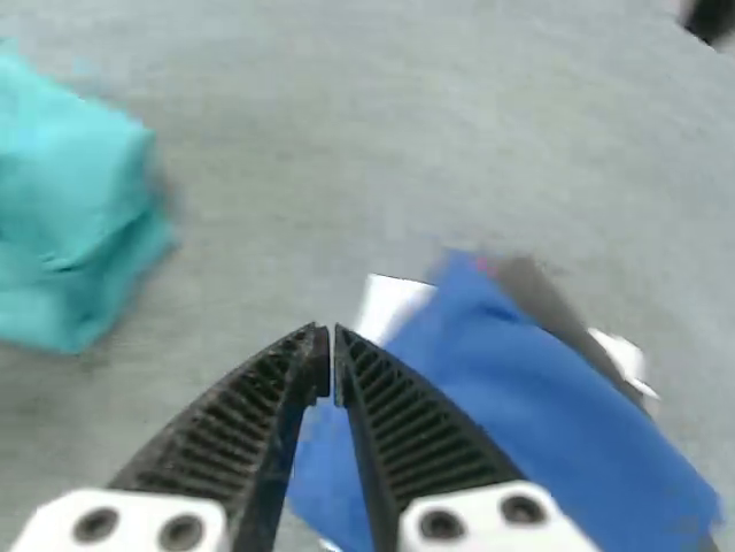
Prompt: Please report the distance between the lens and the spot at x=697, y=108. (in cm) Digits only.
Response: 33.1

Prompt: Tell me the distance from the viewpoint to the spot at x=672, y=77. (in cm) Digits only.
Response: 32.8

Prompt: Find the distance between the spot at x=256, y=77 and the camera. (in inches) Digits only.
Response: 11.0

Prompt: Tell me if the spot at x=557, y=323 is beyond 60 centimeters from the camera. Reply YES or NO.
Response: NO

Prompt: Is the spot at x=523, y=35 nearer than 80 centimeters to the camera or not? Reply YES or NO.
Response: YES

